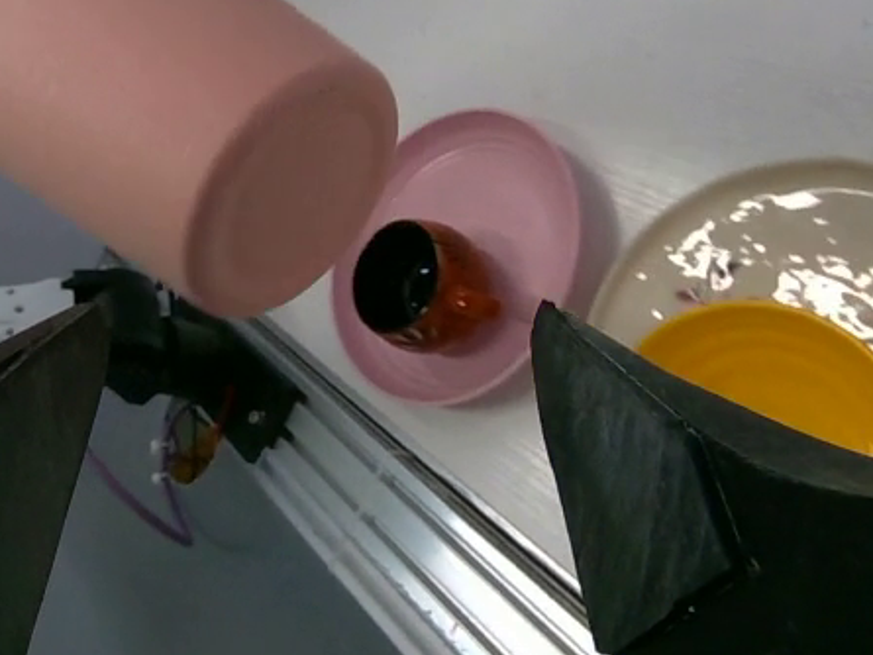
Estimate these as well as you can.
**Question:** Which gripper side, left or right, should face the cup for a sideways push, as the camera sees it?
**Answer:** Right

**Question:** Could a small rightward step, from the camera's view, help line the gripper up with the cup?
**Answer:** Yes

